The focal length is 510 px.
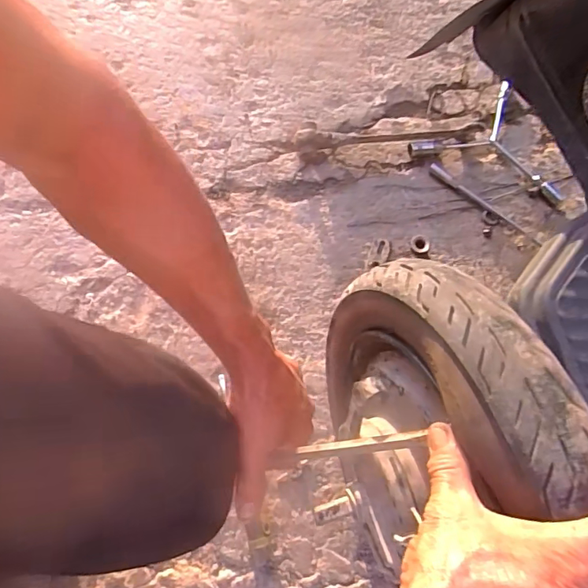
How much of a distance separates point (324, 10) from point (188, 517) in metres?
0.831

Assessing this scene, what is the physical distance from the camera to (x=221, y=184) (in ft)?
2.463

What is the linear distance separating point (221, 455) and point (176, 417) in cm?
4.9

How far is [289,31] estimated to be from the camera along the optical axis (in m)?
0.862

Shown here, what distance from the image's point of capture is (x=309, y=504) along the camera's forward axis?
598 mm

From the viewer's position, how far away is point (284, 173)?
761 millimetres

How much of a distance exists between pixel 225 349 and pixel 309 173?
428mm

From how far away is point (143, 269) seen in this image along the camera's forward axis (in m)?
0.356

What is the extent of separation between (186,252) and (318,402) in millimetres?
356

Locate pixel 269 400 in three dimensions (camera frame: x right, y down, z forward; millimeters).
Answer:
(-21, 89, 426)

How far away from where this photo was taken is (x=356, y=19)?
2.868 feet

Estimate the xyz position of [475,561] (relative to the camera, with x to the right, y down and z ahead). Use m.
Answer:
(0.089, 0.131, 0.249)

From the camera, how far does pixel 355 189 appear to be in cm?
75.5

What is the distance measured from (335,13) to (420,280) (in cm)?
69.8

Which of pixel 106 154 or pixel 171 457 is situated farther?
pixel 171 457

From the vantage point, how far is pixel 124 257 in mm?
353

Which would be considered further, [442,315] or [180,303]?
[180,303]

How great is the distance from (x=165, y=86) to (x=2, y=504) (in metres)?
0.655

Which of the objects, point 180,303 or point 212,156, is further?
point 212,156

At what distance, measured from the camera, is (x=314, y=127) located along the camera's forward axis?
759 millimetres

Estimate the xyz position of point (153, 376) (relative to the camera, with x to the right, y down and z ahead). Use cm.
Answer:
(-11.3, 6.6, 41.0)

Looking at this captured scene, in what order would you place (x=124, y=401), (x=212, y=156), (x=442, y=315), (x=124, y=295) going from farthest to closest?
(x=212, y=156), (x=124, y=295), (x=124, y=401), (x=442, y=315)

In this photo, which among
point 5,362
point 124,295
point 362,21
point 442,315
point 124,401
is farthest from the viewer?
point 362,21
